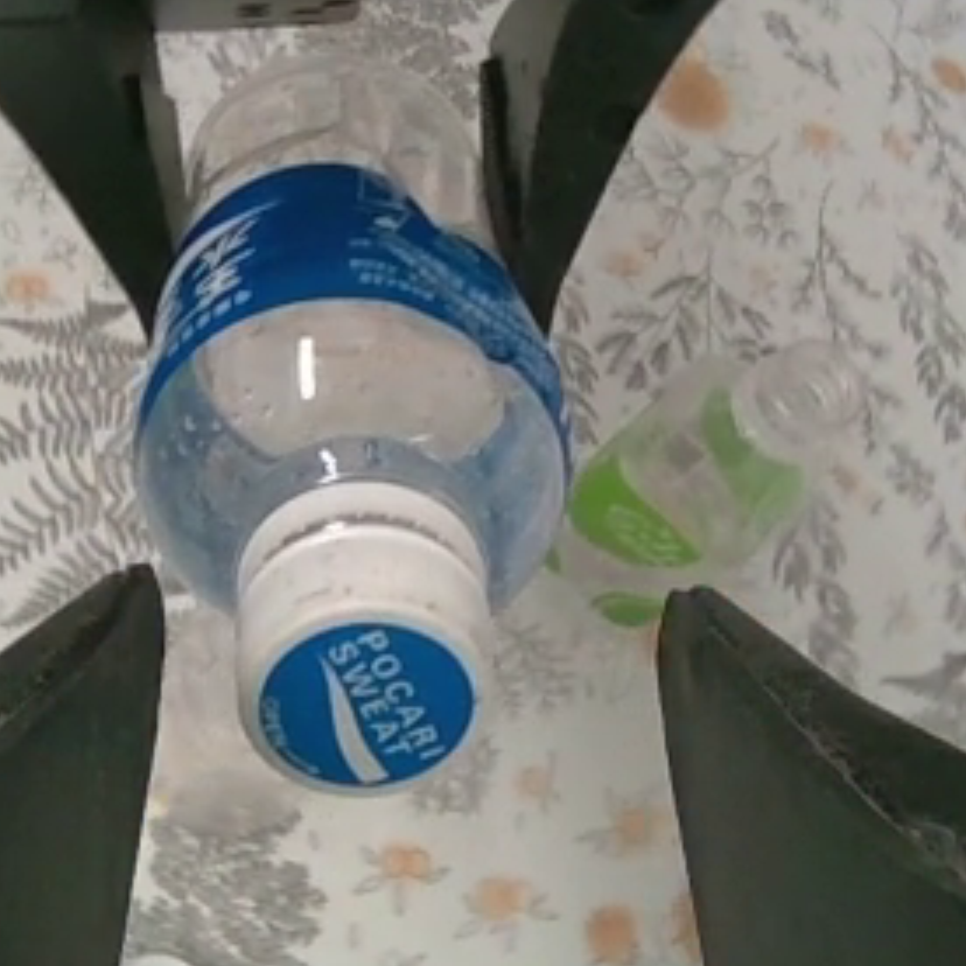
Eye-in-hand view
Which side of the white cap at (362, 617) needs a block so the green bottle at (705, 477) can't slide sideways into it, right or left, from the camera's view?
=> right
Taking error as where the robot ended minus where it should be, in image x increasing rightward: if it should be at the white cap at (362, 617) but ended at the green bottle at (705, 477), is the error positive or negative?
=> positive
